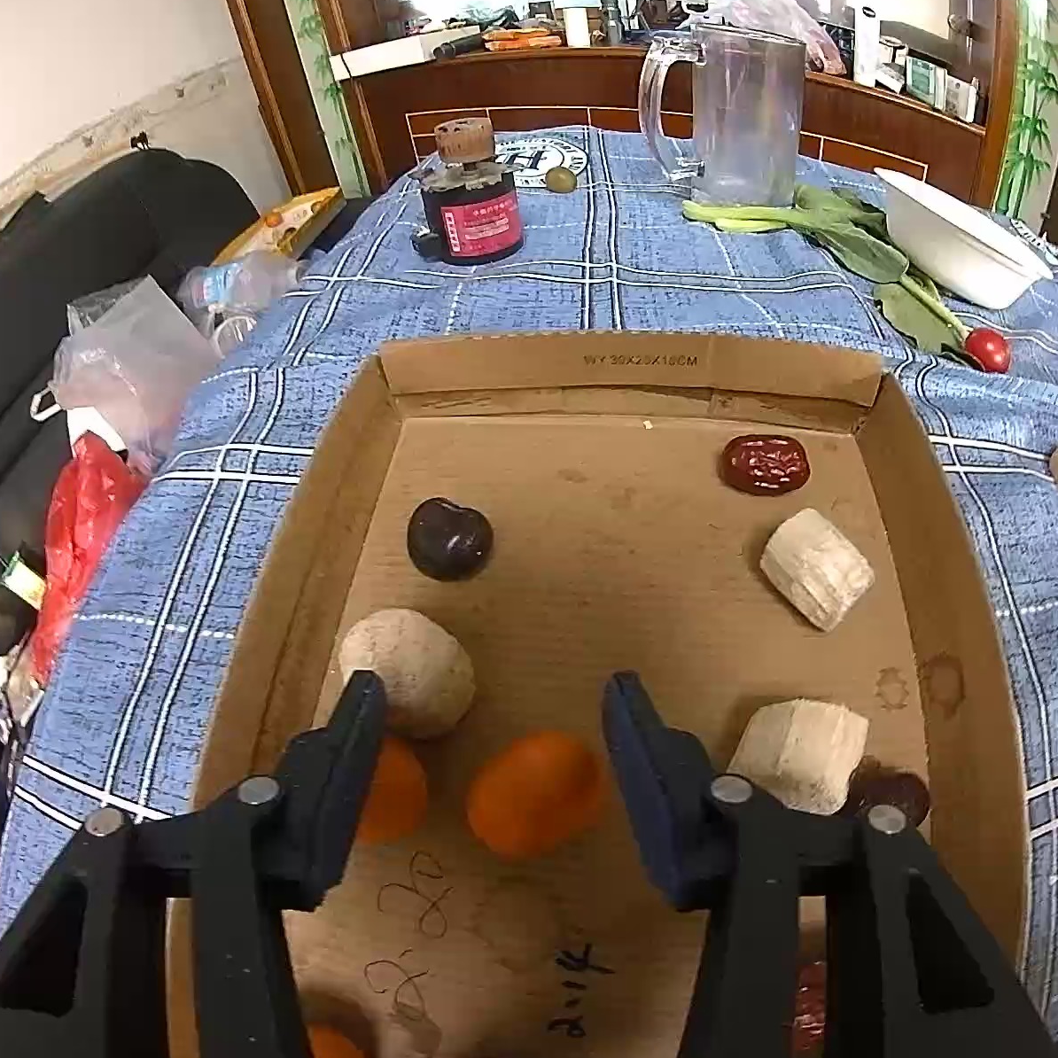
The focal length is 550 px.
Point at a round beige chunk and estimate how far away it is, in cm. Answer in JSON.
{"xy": [410, 672], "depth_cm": 12.9}
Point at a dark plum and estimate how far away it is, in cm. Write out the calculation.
Position in the image: (450, 539)
Edges: (406, 526), (490, 558)
Size in the image = sqrt((490 - 406)^2 + (558 - 526)^2) = 90 px
True size: about 2.8 cm
Distance = focal length * true size / size in the image = 550 * 2.8 / 90 = 17.1 cm
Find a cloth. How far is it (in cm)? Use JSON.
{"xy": [499, 299], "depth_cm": 26.9}
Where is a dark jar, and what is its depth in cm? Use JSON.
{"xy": [472, 211], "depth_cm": 27.4}
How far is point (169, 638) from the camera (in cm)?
17.5
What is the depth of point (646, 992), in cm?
9.8
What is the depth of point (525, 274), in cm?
27.9
